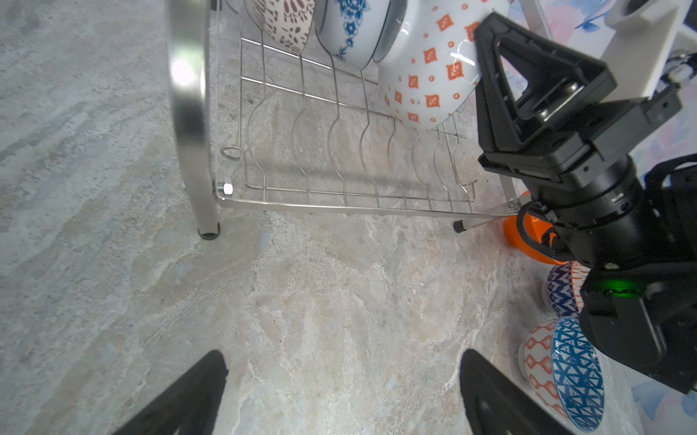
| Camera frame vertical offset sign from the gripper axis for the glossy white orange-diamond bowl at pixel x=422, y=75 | up |
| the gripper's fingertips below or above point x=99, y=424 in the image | above |
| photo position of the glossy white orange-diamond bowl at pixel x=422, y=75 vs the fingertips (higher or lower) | higher |
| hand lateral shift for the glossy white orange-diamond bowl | 5.8cm to the right |
